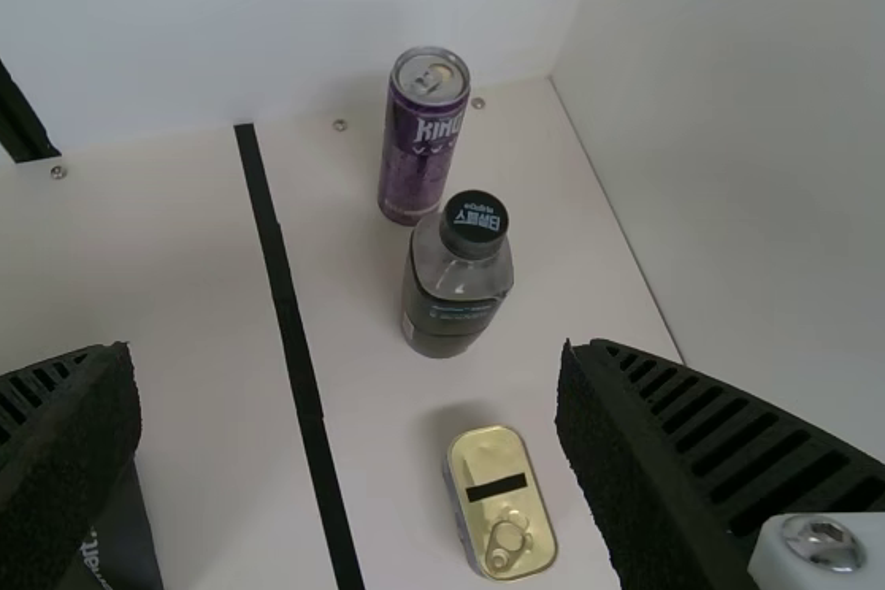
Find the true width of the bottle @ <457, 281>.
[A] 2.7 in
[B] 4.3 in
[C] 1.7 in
[A]
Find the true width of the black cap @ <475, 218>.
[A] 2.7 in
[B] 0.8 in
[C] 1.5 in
[C]
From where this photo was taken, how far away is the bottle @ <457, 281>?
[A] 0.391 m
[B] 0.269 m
[A]
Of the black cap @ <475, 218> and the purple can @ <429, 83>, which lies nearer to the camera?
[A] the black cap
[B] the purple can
[A]
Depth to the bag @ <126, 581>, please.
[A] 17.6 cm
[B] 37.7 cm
[B]
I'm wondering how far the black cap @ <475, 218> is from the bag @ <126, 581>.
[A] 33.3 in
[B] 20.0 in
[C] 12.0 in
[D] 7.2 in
[C]
